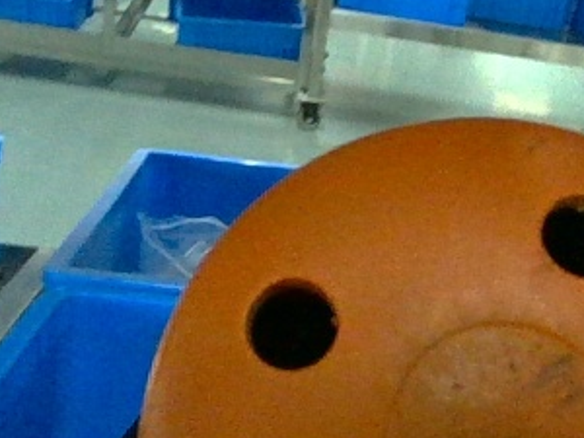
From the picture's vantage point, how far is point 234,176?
0.98 metres

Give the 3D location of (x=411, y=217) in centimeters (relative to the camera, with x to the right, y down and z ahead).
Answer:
(1.2, 0.0, 7.9)

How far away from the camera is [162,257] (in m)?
0.80

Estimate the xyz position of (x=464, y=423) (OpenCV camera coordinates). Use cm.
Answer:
(1.5, 1.8, 7.1)

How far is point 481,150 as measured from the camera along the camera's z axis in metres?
0.08

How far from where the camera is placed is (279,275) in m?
0.08

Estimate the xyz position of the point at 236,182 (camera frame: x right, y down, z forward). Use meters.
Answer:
(-0.068, -0.047, 0.980)

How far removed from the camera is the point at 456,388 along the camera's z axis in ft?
0.24

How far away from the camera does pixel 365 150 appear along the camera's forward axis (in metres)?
0.09

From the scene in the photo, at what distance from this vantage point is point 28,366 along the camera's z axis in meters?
0.47

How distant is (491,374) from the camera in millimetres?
72

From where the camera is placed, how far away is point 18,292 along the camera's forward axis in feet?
2.87
